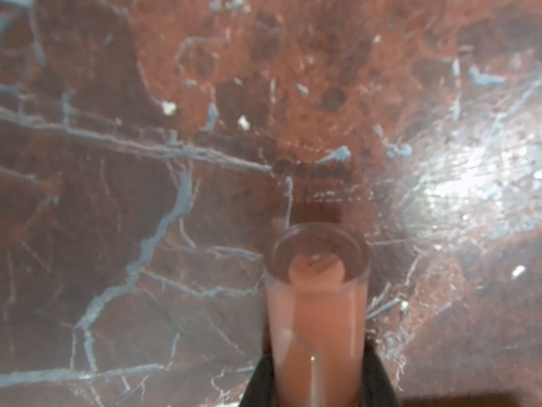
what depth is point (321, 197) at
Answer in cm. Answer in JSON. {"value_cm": 7.0}
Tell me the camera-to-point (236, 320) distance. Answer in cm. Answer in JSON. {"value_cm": 9.2}
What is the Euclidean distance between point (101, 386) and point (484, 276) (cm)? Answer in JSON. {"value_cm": 12.7}
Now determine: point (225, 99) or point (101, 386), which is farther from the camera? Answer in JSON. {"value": "point (101, 386)"}
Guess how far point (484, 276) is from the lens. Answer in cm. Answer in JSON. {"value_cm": 7.2}
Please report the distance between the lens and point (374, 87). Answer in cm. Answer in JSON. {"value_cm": 5.7}
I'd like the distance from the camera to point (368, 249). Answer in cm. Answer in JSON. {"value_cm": 7.3}
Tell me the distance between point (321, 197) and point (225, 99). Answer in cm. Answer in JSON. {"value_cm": 2.9}
